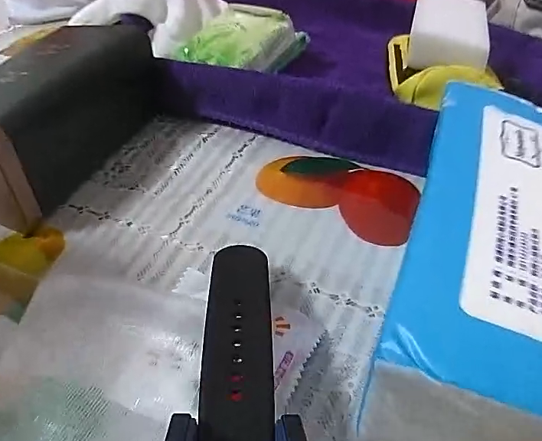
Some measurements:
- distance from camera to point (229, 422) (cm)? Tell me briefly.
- Depth: 11.5 centimeters.
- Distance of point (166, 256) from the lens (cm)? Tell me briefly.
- Its depth is about 20.4 centimeters.
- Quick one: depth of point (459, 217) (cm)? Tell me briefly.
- That's 13.5 centimeters.
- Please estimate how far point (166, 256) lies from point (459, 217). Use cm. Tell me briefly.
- roughly 12.5 centimeters
